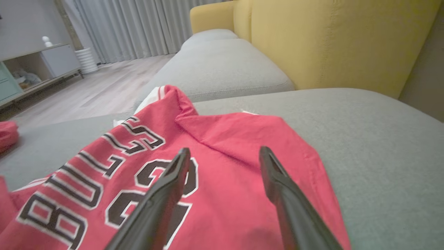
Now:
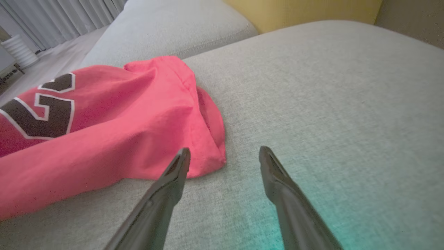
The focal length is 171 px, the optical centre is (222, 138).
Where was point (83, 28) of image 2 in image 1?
[141, 54]
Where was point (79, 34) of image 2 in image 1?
[136, 57]
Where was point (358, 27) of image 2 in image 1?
[379, 98]
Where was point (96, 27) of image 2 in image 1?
[152, 54]
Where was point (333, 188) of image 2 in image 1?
[344, 199]
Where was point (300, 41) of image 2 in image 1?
[330, 101]
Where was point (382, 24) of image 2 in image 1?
[405, 98]
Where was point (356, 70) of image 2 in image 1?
[371, 130]
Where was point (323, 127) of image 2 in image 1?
[341, 162]
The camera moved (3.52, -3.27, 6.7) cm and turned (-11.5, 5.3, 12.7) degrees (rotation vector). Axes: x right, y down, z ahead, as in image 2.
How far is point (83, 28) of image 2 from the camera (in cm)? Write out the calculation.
In image 1: (141, 54)
Lens distortion: too large to triangulate
Depth by eye ≈ 259.0 cm
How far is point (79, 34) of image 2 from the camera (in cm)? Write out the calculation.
In image 1: (136, 57)
Lens distortion: too large to triangulate
Depth by eye ≈ 261.7 cm
